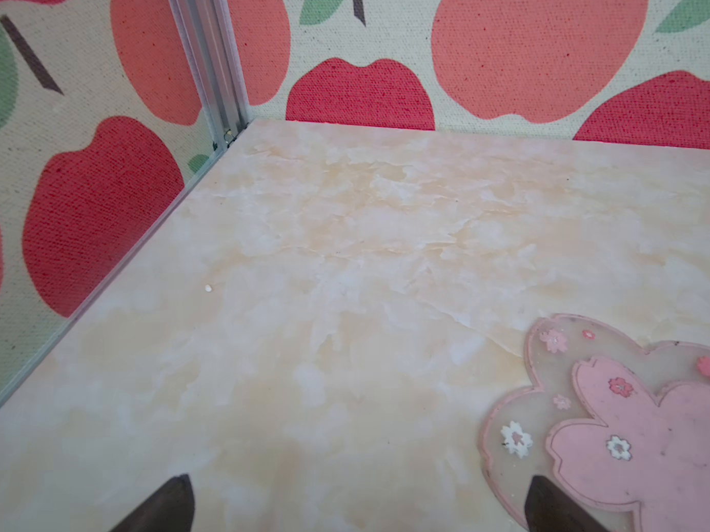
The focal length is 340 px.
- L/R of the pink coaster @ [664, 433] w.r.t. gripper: Right.
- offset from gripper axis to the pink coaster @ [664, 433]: Right by 142 millimeters, down by 38 millimeters.
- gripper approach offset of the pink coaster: 53 millimeters.
